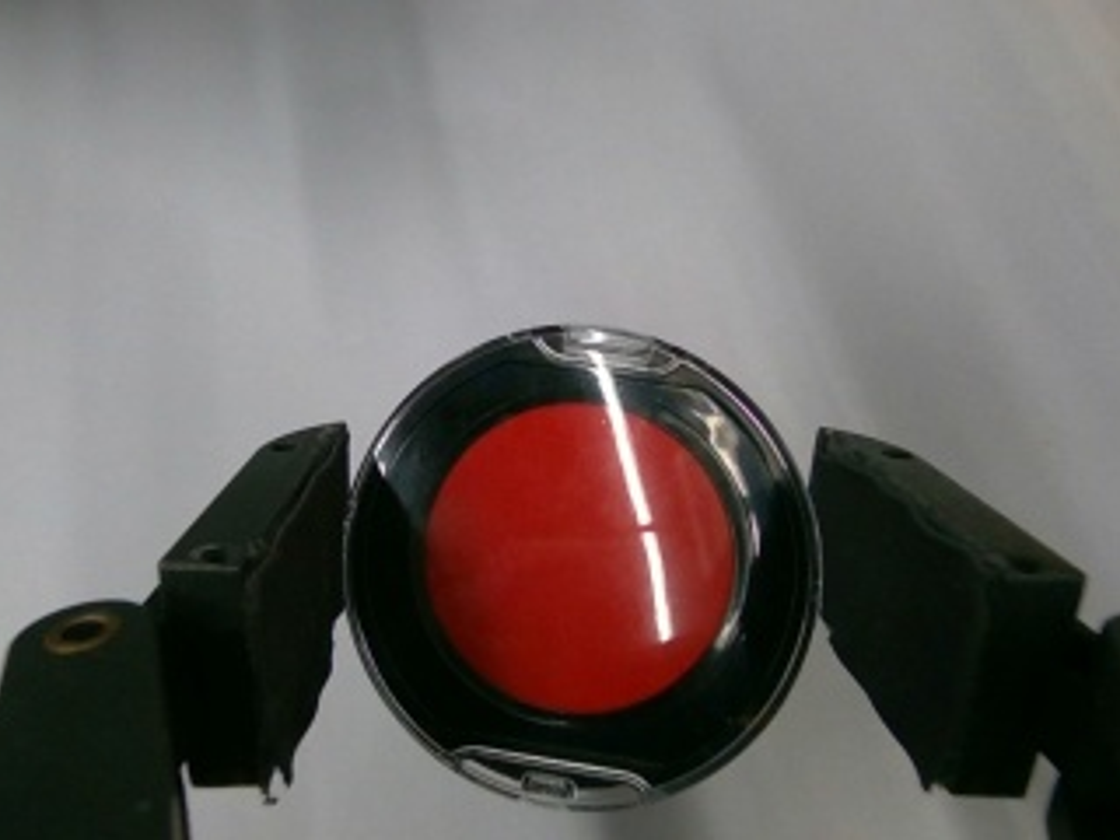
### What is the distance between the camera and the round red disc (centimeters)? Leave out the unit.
8.5

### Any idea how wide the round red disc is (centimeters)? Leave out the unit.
3.4

